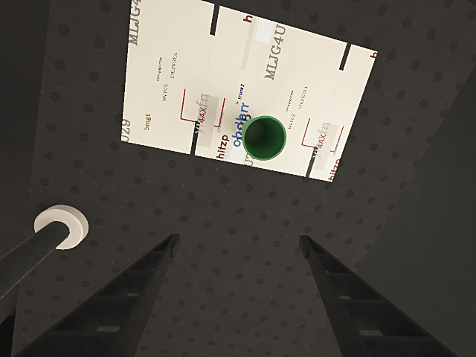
offset from gripper axis to the cup ... Right 4.4 cm, up 0.9 cm.
measured depth of the cup ... 44.1 cm.
shift to point the fingers at the spot at (290, 35) ... Right 8.6 cm, up 18.4 cm.
left or right from the fingertips to the spot at (172, 50) ... Left.
left or right from the fingertips to the spot at (309, 88) ... Right.
the spot at (290, 35) camera depth ... 40.6 cm.
